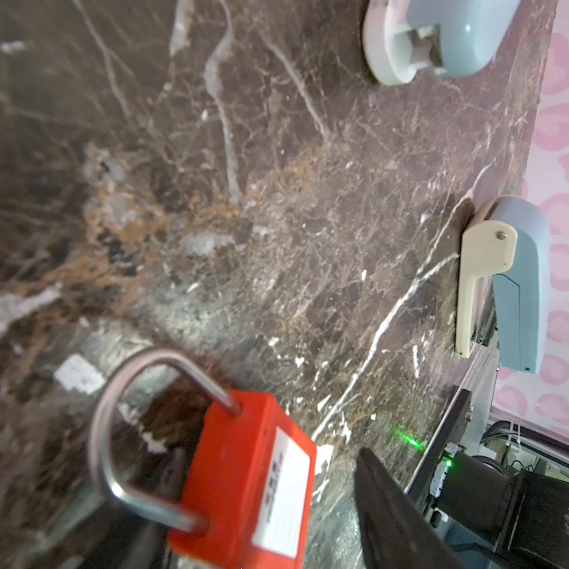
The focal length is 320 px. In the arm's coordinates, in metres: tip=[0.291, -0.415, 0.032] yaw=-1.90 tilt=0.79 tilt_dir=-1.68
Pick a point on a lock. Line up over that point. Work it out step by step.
Lock: pixel (238, 518)
Where the gripper would land: (266, 468)
Gap right in the image ≈ -0.017 m
Gap up in the image ≈ 0.004 m
Image right, in the arm's axes = (cos(yaw), sin(yaw)) = (cos(-1.90), sin(-1.90)) = (-0.323, -0.946)
Image up, in the arm's axes = (-sin(yaw), cos(yaw)) = (0.946, -0.323)
Move = gap right * image right + gap up * image up = -0.017 * (-0.323, -0.946) + 0.004 * (0.946, -0.323) = (0.009, 0.015) m
Goal = tip + move = (0.291, -0.415) + (0.009, 0.015) = (0.300, -0.400) m
Length of the move = sqrt(0.009^2 + 0.015^2) = 0.017 m
Lined up already (within 0.02 m)? 0.017 < 0.02, so yes
